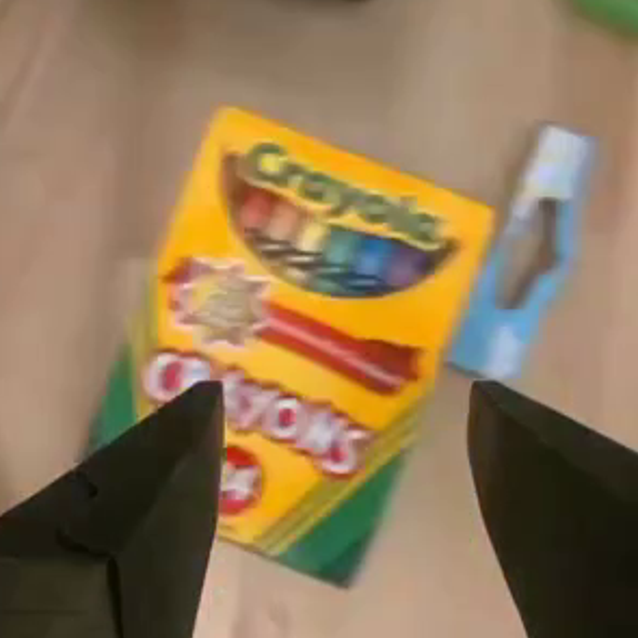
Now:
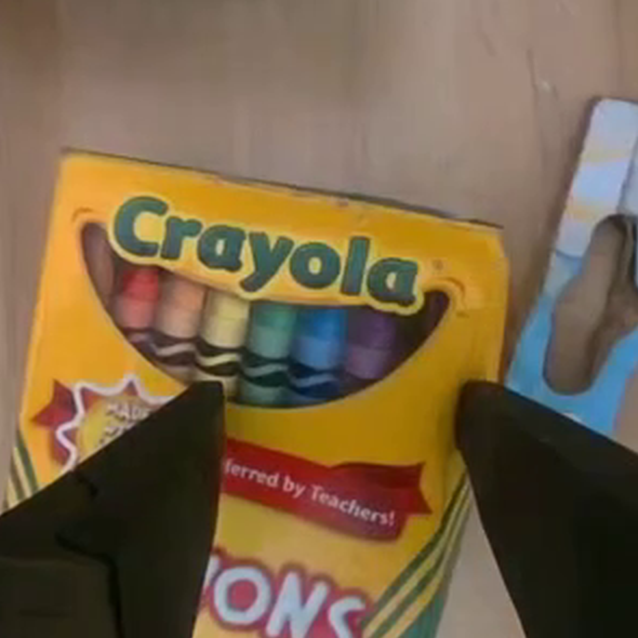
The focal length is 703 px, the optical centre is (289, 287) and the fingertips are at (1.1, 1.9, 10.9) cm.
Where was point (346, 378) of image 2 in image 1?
[382, 284]
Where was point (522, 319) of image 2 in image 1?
[487, 257]
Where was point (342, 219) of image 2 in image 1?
[397, 183]
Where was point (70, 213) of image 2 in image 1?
[218, 145]
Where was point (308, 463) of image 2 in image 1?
[347, 336]
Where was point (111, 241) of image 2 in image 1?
[241, 169]
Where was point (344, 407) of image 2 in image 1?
[377, 303]
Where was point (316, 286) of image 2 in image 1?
[373, 222]
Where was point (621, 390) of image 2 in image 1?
[541, 311]
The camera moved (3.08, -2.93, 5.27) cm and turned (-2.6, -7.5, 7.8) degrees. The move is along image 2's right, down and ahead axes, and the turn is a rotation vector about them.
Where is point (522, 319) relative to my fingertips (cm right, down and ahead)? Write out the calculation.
Match in image 1: (487, 257)
Lens distortion: small
Without the rotation = (487, 257) rotated by (2.6, 7.5, -7.8) degrees = (583, 188)
Shift in y = 188 - 319 = -131 px
Pixels from centre = 188 - 287 = -99 px
Depth = (focal length · move down - pixels from centre · move ahead) / shift = (703 · (-2.93) - (-99) · 5.27) / (-131) = (-2059.79 - (-521.73)) / (-131) = -1538.06 / (-131) = 11.7 cm
Right of the camera = (x - centre x) · depth / focal length = (522 - 289) · 11.7 / 703 = 3.9 cm
Down from the camera = (y - centre y) · depth / focal length = (319 - 287) · 11.7 / 703 = 0.5 cm
From the fingertips = (right, down, depth) - fingertips = (3.9, 0.5, 11.7) - (1.1, 1.9, 10.9) = (2.8, -1.4, 0.8) cm
Would closing now pinch that exact spot? maybe
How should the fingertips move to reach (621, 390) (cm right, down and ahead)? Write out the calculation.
Match in image 1: (541, 311)
Lens distortion: small
Without the rotation = (541, 311) rotated by (2.6, 7.5, -7.8) degrees = (649, 237)
Shift in y = 237 - 390 = -153 px
Pixels from centre = 237 - 287 = -50 px
Depth = (focal length · move down - pixels from centre · move ahead) / shift = (703 · (-2.93) - (-50) · 5.27) / (-153) = (-2059.79 - (-263.5)) / (-153) = -1796.29 / (-153) = 11.7 cm
Right of the camera = (x - centre x) · depth / focal length = (621 - 289) · 11.7 / 703 = 5.5 cm
Down from the camera = (y - centre y) · depth / focal length = (390 - 287) · 11.7 / 703 = 1.7 cm
From the fingertips = (right, down, depth) - fingertips = (5.5, 1.7, 11.7) - (1.1, 1.9, 10.9) = (4.4, -0.2, 0.8) cm
Would closing now pinch that exact spot? maybe
